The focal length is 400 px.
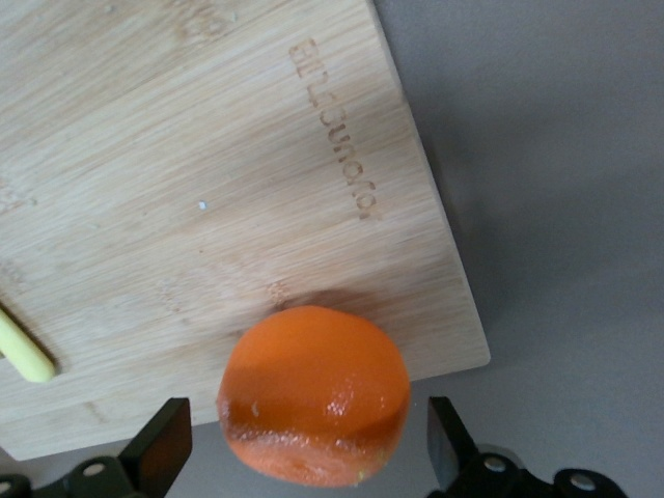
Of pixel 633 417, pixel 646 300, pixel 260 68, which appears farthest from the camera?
pixel 633 417

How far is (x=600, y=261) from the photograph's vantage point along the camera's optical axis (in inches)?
6.63

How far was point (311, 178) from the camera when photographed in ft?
0.515

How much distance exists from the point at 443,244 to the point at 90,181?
15.2cm

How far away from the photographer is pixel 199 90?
0.148 meters

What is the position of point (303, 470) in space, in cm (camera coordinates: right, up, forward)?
(-1.1, -7.7, 14.2)

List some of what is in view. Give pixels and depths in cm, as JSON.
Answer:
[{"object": "orange", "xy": [313, 395], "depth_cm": 13.6}]

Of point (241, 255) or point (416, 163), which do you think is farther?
point (241, 255)

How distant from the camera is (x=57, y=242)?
0.621 feet

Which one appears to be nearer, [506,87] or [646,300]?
[506,87]

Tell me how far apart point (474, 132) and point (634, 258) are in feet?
0.286

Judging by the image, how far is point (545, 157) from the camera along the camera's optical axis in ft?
0.502

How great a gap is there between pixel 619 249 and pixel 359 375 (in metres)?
0.120

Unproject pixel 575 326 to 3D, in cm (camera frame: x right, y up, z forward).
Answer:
(11.0, -3.3, 18.3)

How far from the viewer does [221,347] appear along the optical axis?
0.204 meters

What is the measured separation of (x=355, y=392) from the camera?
5.45 inches

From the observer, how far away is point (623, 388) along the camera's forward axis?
195 millimetres

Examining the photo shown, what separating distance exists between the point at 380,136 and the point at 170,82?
80 mm
